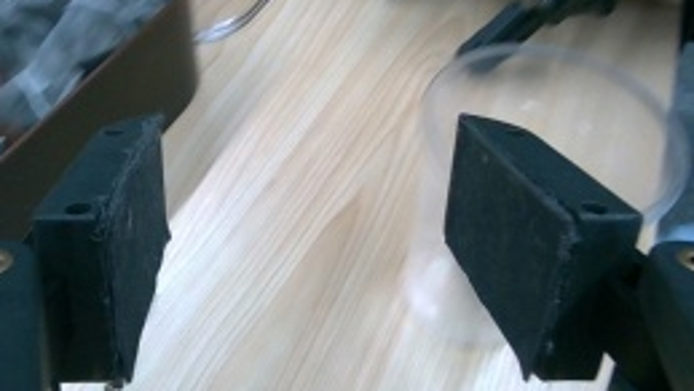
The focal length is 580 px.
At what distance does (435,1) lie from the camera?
36.6cm

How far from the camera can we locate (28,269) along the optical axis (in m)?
0.069

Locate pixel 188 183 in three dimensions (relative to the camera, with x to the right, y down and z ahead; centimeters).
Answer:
(-7.3, -0.6, 26.1)

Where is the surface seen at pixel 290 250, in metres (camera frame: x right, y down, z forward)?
(-0.024, 0.023, 0.245)

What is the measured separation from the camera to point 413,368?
0.220 m

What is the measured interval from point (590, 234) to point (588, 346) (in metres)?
0.018

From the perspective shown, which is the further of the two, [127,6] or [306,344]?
[127,6]

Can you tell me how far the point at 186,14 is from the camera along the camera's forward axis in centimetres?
25.9

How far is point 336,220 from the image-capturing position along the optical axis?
25.5 centimetres

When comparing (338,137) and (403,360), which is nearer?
(403,360)

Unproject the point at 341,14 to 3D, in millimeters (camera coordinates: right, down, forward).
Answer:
(-4, -109, 349)

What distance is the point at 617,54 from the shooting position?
34.5 centimetres

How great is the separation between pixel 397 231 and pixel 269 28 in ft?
0.509

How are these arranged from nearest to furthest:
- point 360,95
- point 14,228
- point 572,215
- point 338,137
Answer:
point 572,215 < point 14,228 < point 338,137 < point 360,95

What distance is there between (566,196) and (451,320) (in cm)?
14.4

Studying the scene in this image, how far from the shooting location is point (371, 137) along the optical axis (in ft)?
0.944

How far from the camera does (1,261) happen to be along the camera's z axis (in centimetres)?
7.0

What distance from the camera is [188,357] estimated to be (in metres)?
0.212

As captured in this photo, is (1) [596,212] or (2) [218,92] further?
(2) [218,92]

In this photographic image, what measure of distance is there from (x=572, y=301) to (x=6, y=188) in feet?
0.592

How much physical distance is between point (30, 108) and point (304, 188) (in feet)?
0.393

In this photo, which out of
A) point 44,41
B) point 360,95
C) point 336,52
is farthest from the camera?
point 336,52

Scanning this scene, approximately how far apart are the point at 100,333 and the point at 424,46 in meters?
0.290
